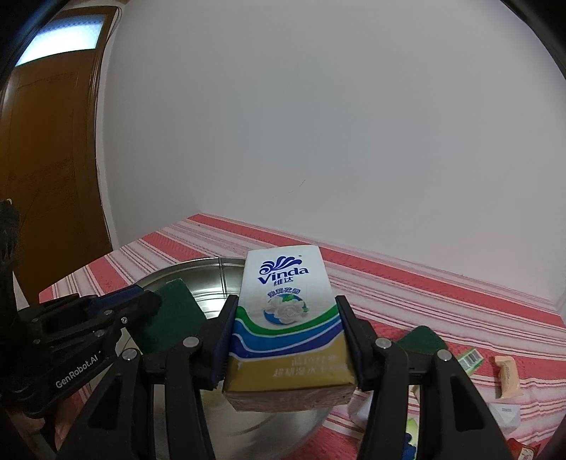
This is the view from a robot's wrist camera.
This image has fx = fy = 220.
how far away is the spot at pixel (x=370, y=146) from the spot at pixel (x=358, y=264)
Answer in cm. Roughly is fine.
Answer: approximately 25 centimeters
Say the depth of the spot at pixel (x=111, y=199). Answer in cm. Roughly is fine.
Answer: approximately 131 centimeters
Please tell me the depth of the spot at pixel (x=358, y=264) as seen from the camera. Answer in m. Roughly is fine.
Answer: approximately 0.45 meters
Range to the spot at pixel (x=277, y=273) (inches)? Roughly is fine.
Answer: approximately 5 inches
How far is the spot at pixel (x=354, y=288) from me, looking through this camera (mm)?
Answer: approximately 372 millimeters
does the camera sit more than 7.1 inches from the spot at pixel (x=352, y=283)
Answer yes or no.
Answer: yes
